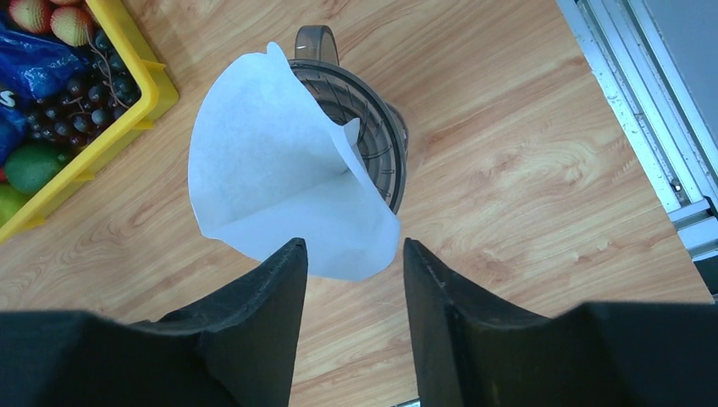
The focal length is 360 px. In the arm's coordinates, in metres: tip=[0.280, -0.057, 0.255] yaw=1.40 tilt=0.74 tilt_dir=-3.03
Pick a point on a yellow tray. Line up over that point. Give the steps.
Yellow tray: pixel (160, 97)
Spot straight below the gripper: (352, 234)
Offset right in the picture: about -0.270 m
Offset up in the picture: about 0.090 m
Picture right, in the arm's axes = (cos(yaw), sin(yaw)) = (cos(1.40), sin(1.40)) = (0.170, 0.985)
Picture up, in the arm's axes = (-sin(yaw), cos(yaw)) = (-0.985, 0.170)
Move = offset right * picture right + offset up * picture up = -0.270 * (0.170, 0.985) + 0.090 * (-0.985, 0.170) = (-0.135, -0.251) m
Target = tip + move = (0.280, -0.057) + (-0.135, -0.251) = (0.145, -0.308) m
Length of the move = sqrt((-0.135)^2 + (-0.251)^2) = 0.285 m
Lined up before the move (within 0.02 m)? 0.285 >= 0.02, so no
